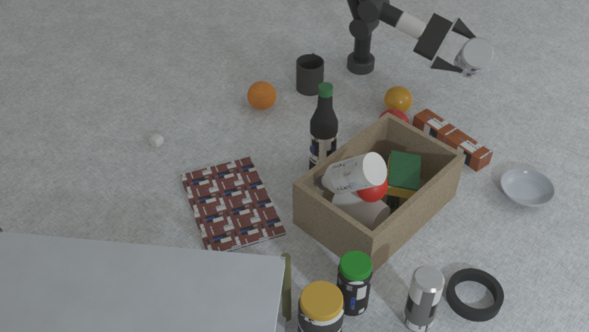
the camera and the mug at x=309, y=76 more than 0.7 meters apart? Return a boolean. true
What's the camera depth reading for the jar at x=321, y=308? 0.95 meters
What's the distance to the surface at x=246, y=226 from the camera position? 1.22 meters
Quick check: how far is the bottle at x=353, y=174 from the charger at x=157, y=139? 0.54 meters
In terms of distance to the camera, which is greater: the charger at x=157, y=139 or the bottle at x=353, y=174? the charger
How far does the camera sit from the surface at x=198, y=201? 1.27 meters
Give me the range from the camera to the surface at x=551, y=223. 1.23 meters
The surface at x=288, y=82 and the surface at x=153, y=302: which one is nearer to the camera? the surface at x=153, y=302
